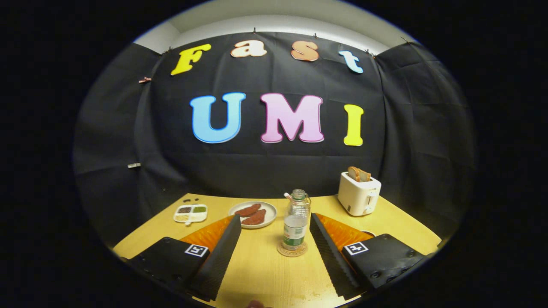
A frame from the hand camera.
(1) Between the round white plate seen at (x=270, y=215) and the round woven coaster seen at (x=292, y=250), which is nearer the lens?
Solution: The round woven coaster.
(2) Estimate depth: the point at (x=263, y=121). Use millimetres.
Solution: 686 millimeters.
(3) For the point at (x=278, y=74) and the white divided dish seen at (x=191, y=213), which is farther from the camera?
Solution: The point at (x=278, y=74).
(4) At what distance from the camera does the point at (x=239, y=153) appear? Use millimetres.
Solution: 687 millimeters.
(5) Which is at a greater distance from the camera, the white toaster seen at (x=358, y=193) or the point at (x=270, y=82)?
Solution: The point at (x=270, y=82).
